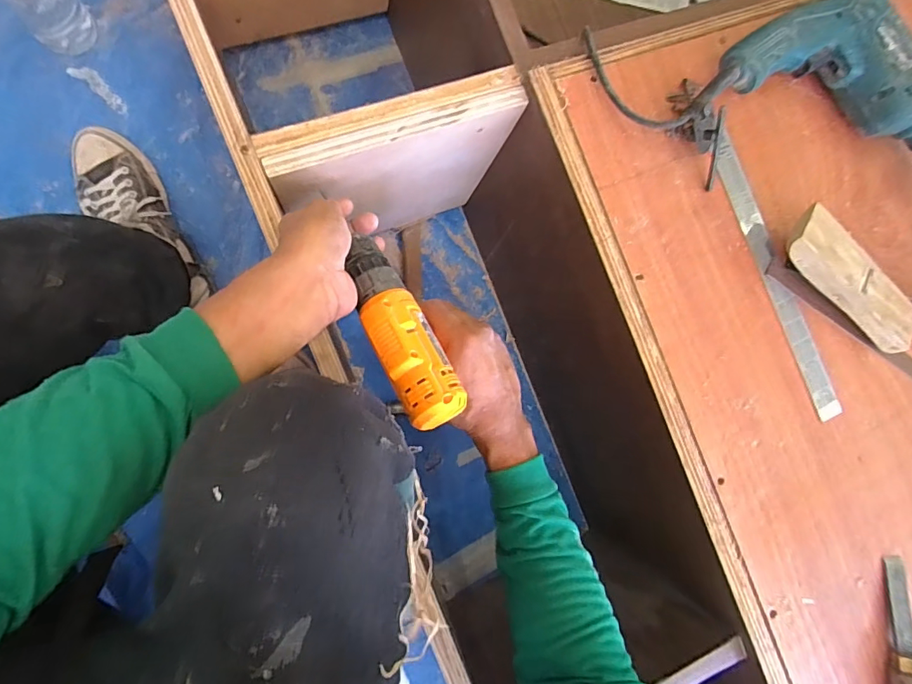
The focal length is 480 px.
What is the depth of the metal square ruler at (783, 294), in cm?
50.3
